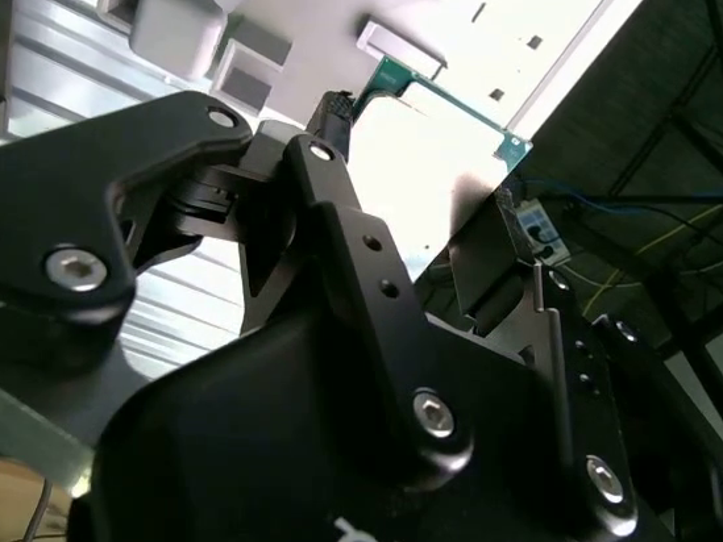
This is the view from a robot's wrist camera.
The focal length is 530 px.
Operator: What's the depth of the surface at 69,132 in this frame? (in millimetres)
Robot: approximately 82mm
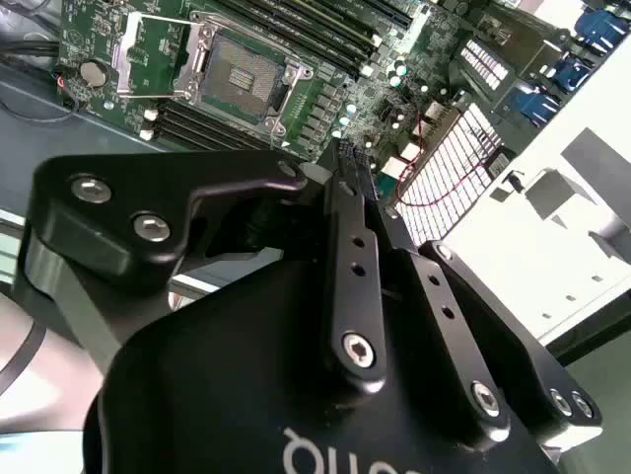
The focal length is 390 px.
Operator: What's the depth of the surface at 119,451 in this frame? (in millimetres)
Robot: approximately 51mm
